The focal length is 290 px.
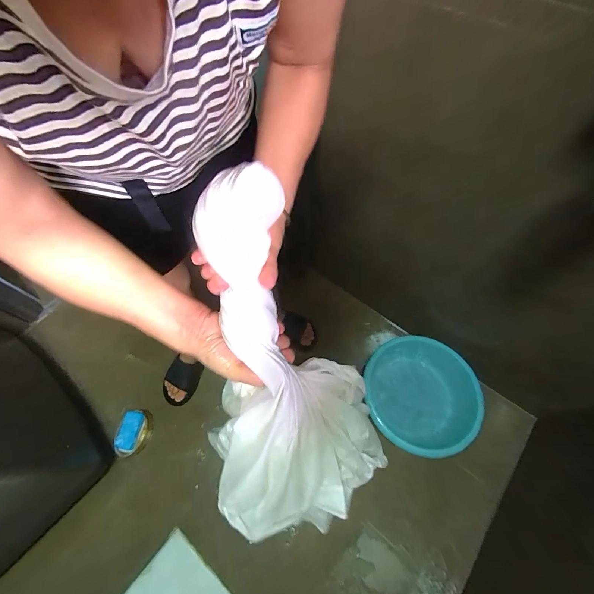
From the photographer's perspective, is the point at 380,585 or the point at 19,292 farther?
the point at 19,292

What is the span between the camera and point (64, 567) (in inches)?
31.44

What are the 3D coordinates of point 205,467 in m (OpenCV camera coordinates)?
(-0.303, 0.561, 0.959)

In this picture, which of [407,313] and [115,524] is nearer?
[115,524]

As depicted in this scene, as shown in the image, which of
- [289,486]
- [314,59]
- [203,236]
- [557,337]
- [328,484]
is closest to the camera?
[203,236]

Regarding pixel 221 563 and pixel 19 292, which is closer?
pixel 221 563

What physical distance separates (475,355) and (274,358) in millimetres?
887

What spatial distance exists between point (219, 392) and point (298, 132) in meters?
0.974

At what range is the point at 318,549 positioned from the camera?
834mm

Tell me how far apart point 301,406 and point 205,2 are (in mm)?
352

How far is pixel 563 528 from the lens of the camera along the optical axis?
0.779 meters

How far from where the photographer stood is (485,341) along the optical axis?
900 millimetres

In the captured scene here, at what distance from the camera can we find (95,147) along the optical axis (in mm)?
224

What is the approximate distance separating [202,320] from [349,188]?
3.793 feet

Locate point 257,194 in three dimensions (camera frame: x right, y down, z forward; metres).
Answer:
(-0.036, -0.092, 0.259)

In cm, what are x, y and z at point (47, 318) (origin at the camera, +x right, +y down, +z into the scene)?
(-96.5, 8.2, 111.5)

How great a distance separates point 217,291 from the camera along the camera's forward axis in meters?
0.313

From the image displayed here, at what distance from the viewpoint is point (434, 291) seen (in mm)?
1045

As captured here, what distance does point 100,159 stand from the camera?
0.234m

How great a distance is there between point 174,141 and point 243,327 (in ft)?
0.609

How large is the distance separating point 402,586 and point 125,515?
80.6cm

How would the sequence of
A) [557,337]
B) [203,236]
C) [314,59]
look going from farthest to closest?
[557,337], [314,59], [203,236]

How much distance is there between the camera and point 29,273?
278mm
